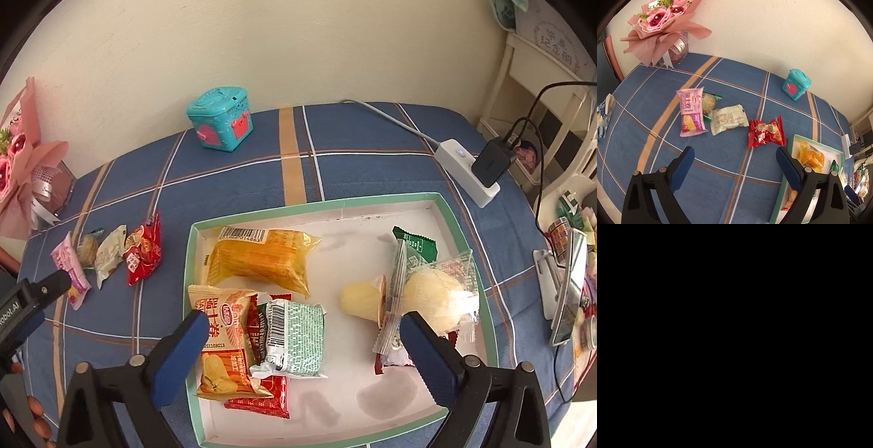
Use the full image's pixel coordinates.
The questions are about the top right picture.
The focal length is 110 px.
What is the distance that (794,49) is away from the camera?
27.4 centimetres

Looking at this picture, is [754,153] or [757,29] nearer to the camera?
[754,153]

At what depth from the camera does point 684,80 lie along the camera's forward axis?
0.30 meters

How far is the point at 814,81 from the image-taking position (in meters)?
0.34

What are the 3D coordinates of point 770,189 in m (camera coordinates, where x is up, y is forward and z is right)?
(-0.156, 0.184, 0.078)

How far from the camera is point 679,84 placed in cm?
28.5

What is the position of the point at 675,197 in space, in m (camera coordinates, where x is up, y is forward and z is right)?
(-0.161, 0.147, -0.120)

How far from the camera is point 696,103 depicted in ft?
0.67

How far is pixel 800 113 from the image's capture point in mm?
299

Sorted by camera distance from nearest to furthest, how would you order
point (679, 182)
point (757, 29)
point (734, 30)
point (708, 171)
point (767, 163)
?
point (679, 182) → point (708, 171) → point (767, 163) → point (757, 29) → point (734, 30)

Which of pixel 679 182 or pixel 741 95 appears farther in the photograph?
pixel 741 95

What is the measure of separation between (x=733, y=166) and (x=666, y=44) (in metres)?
0.36

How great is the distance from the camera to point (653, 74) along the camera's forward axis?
298 millimetres

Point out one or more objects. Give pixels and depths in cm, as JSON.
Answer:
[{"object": "teal toy box", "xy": [796, 87], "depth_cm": 28.7}, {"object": "beige packet", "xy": [729, 119], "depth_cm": 23.5}, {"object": "vase", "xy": [683, 54], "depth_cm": 34.9}, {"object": "pink roll-cake packet", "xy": [691, 113], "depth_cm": 20.0}, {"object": "red packet", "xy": [766, 134], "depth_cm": 21.1}]

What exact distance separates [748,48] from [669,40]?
27.5 cm

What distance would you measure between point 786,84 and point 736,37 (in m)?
0.25

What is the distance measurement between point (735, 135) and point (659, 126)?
0.19 metres

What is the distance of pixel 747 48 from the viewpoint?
1.090ft
